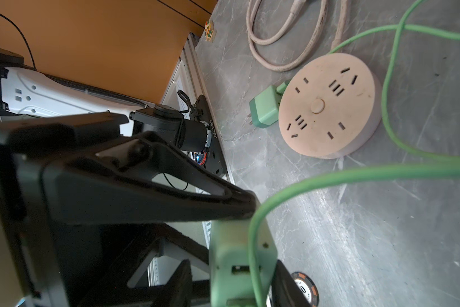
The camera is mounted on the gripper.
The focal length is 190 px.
* **the round pink power strip physical width:** 100mm
* **distance between the green plug at (240, 260) and the round pink power strip at (329, 106):** 174mm
* **the green plug distance from lens:** 74mm
